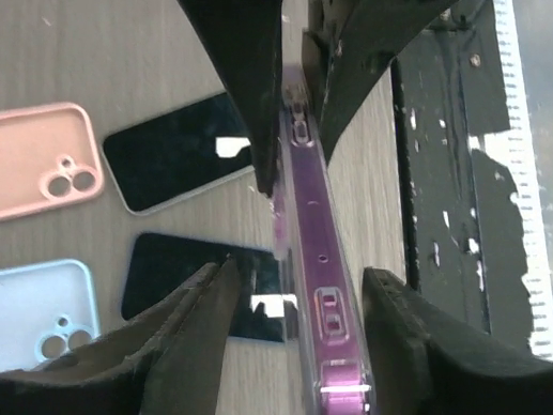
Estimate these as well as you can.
Say the depth of pixel x=198, y=329. Report lengths in millimetres. Digits only.
100
what is distance between pixel x=454, y=235 and pixel x=198, y=329
Report lengths in millimetres. Digits only.
344
What's the z-distance of pixel x=2, y=104 from the camera, in millimetres? Digits only.
368
Say the depth of pixel x=504, y=163. Report lengths in millimetres. Digits only.
414
What is the depth value of pixel x=122, y=189, in millimetres? Digits only.
362
Give me the depth of pixel x=438, y=167. Report lengths in millimetres. Digits only.
408
What distance separates pixel x=454, y=235 from the camera, in millimetres? Digits only.
397
